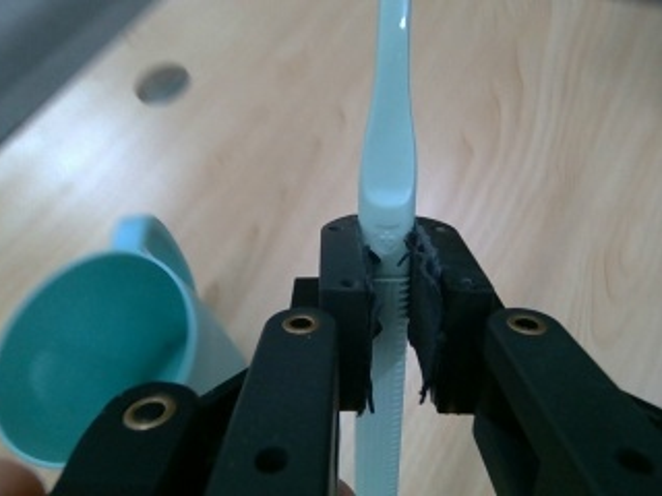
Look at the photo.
Input: hey which is further back, the toothbrush at (385, 133) or point (11, 127)
Reply in plain English.
Output: That would be point (11, 127).
Input: Estimate the camera's range to point (19, 410). Reply in plain English.
Output: That's 18 cm.
Input: camera to point (67, 410) distance pls
Reply in plain English.
Output: That's 20 cm.
Input: How far into the scene is point (108, 114), counting from the camera? Reply in plain English.
Output: I'd estimate 38 cm.
Input: I'd like the distance from the camera to point (522, 265). Reply in plain English.
Output: Depth: 27 cm.
Input: Which is further into the scene, point (83, 56) or point (197, 373)? Reply in plain English.
Output: The farther one is point (83, 56).
